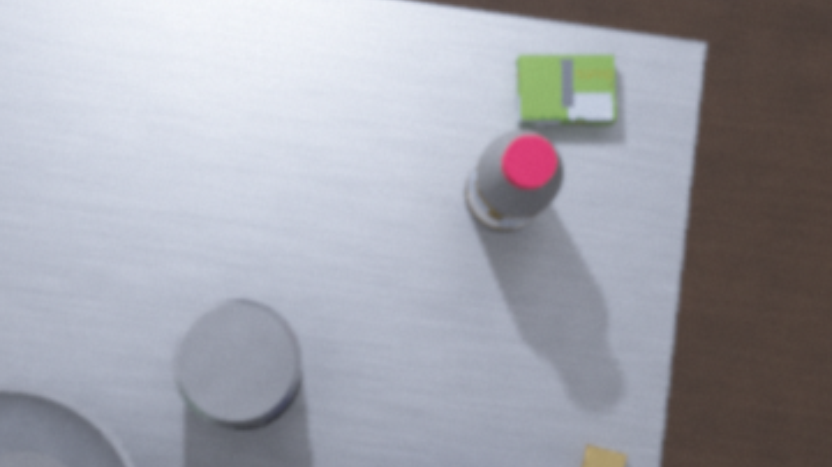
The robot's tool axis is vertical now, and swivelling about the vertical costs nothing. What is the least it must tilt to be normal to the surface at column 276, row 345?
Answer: 1 deg.
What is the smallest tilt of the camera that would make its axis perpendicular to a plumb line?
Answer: 81 deg.
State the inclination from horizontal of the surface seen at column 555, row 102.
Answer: 0 deg.
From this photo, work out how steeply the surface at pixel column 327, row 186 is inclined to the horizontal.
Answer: 0 deg.
